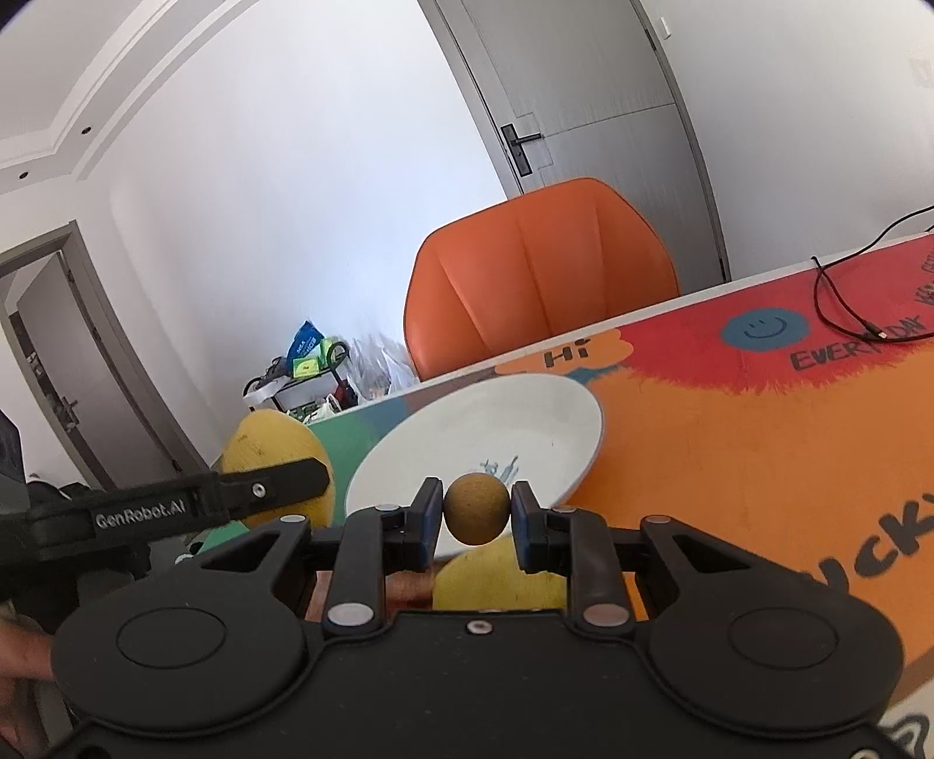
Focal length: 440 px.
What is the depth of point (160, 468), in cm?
236.8
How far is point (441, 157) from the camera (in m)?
1.661
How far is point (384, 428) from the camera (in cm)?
50.1
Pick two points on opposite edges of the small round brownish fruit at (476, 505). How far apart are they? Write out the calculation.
Real size ~ 2.2 cm
Edge pixels: (476, 472), (476, 546)
Apparent size = 546 - 472 = 74 px
